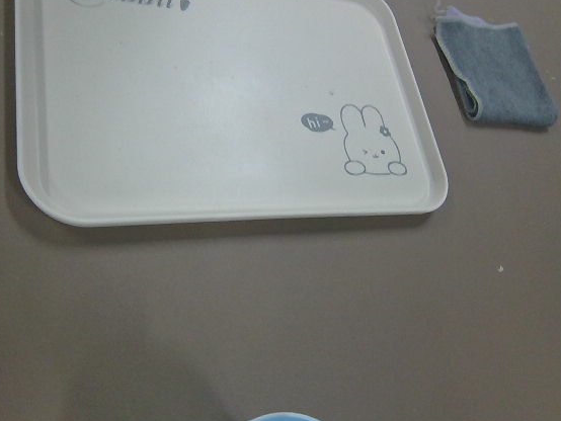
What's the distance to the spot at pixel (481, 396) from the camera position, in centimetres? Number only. 33.4
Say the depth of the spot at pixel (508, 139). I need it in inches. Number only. 18.2
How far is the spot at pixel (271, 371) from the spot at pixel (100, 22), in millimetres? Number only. 253
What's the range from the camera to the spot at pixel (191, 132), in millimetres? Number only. 313
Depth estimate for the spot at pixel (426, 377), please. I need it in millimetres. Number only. 320
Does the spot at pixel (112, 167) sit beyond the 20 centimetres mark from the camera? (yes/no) Yes
